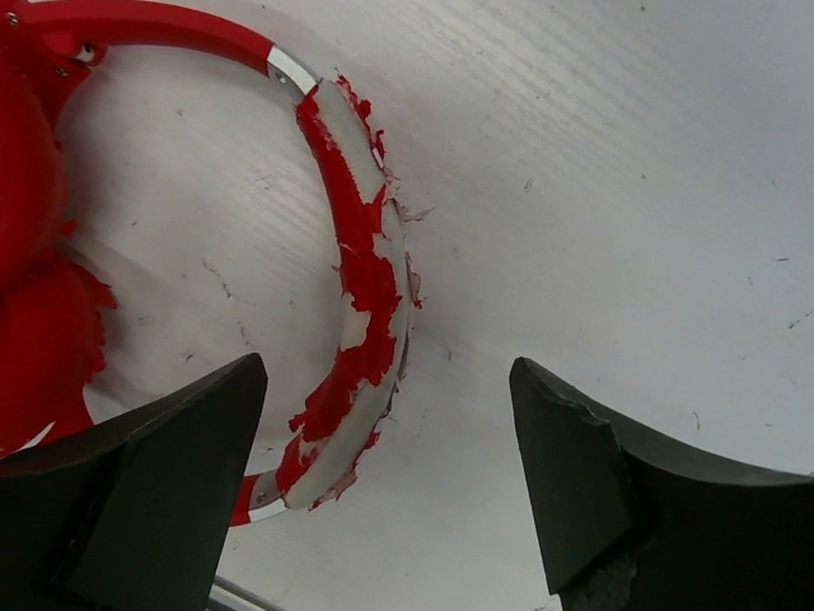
From the ear cup near x=32, y=168, the jaws are off to the right as seen in the photo.
Considering only the image's vertical axis, the way the ear cup near x=32, y=168 lies from the peeling red headband near x=52, y=41 is down.
Direction to move the gripper sideways, toward the peeling red headband near x=52, y=41: left.
